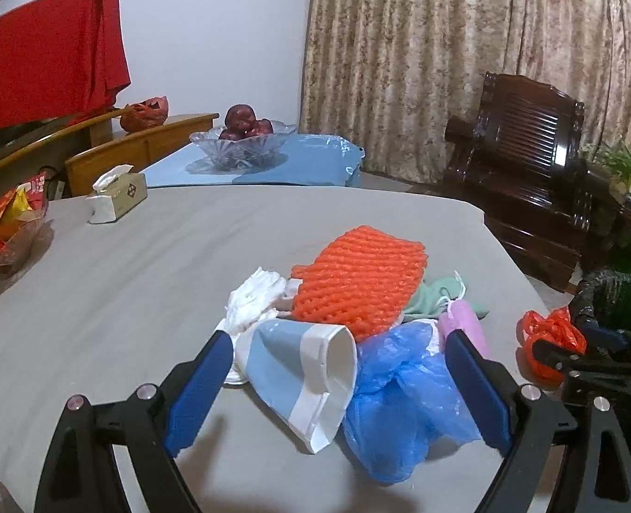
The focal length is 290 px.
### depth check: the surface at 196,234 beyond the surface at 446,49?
no

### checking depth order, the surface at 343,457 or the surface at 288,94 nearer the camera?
the surface at 343,457

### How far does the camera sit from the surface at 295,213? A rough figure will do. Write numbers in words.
seventeen inches

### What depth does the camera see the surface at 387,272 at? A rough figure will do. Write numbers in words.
eight inches

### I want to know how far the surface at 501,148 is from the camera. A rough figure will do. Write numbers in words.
fifty-five inches

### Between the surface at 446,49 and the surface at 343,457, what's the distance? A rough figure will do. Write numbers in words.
ninety inches

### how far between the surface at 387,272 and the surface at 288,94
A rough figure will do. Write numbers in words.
ninety-seven inches

